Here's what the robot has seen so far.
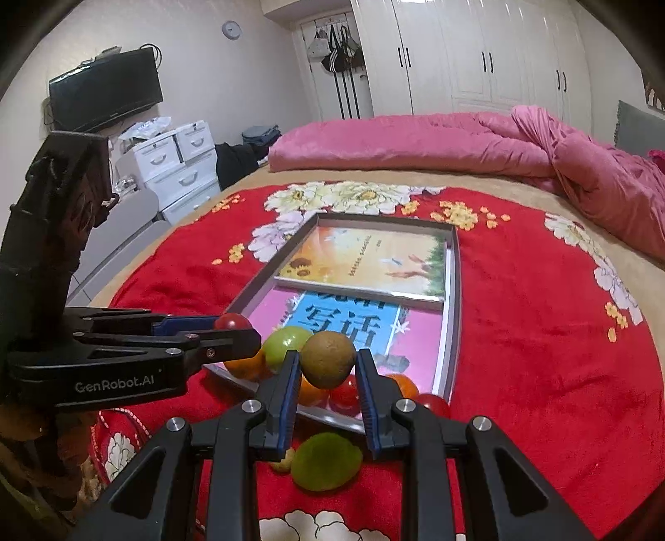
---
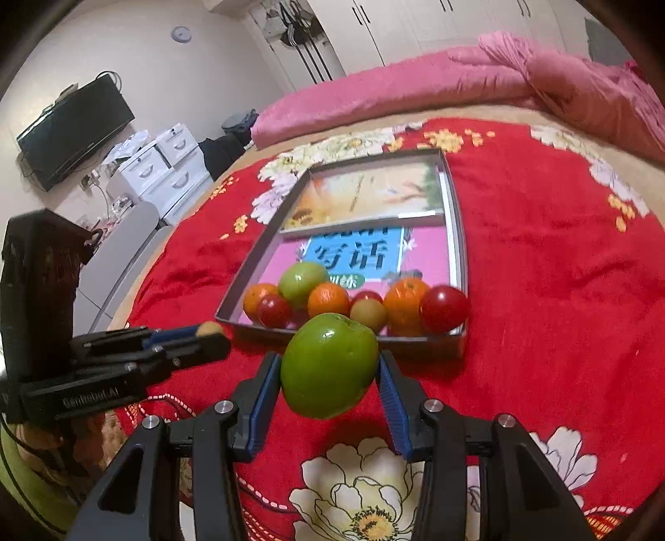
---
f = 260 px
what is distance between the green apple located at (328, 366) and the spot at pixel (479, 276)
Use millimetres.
162mm.
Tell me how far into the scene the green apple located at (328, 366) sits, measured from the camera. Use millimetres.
97mm.
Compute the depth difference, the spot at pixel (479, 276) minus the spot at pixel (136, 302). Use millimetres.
-223mm.
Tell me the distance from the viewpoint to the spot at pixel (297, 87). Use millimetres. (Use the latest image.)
2522mm.
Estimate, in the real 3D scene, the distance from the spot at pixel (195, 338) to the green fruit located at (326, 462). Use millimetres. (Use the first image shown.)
113mm.
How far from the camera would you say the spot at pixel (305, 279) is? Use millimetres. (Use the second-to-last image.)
303mm.
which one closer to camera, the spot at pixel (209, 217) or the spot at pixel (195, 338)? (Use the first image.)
The spot at pixel (195, 338).
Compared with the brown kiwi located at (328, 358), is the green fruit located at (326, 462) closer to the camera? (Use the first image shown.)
No.
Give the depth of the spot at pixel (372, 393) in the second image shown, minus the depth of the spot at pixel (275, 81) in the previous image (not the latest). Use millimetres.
-1915mm.
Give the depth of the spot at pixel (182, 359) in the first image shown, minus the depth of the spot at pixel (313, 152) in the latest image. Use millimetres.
-400mm.
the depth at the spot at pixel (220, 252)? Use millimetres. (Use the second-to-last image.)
400mm.
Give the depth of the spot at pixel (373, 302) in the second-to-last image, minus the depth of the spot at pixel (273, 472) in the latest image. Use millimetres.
119mm.
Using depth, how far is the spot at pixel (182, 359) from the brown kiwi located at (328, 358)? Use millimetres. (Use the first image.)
60mm.
